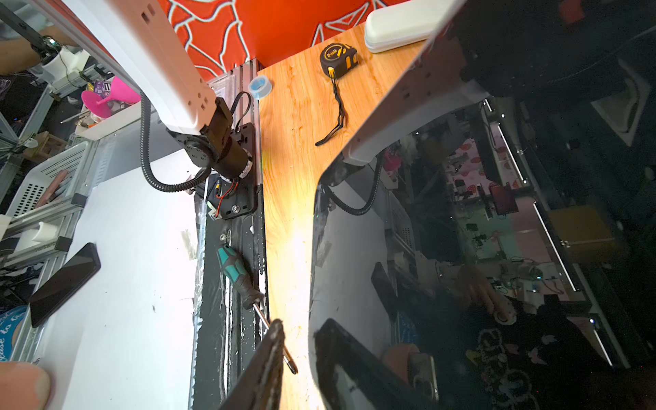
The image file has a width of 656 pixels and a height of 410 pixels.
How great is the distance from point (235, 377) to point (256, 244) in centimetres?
17.3

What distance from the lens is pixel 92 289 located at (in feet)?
1.52

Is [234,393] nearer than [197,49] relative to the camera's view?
Yes

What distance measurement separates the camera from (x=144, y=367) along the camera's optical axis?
0.36 meters

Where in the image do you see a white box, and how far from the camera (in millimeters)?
[400,28], 421 millimeters

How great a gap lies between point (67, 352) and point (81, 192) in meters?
0.39

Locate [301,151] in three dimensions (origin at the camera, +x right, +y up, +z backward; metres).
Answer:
(-0.037, 0.085, -0.432)

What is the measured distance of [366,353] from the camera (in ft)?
0.22

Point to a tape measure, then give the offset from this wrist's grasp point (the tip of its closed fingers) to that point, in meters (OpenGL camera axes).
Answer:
(337, 58), offset (0.031, 0.309, -0.355)

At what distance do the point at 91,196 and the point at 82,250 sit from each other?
6.01 inches

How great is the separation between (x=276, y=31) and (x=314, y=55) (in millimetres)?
121

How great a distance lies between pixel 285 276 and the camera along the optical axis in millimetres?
346

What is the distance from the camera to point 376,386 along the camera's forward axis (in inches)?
2.49

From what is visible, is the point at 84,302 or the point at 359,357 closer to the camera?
the point at 359,357

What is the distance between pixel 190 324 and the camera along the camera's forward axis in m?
0.37

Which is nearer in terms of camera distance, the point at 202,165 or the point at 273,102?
the point at 202,165

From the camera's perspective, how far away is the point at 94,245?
1.685 ft

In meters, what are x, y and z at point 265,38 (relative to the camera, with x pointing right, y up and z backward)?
(-0.138, 0.374, -0.571)

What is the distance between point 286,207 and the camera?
39.3cm
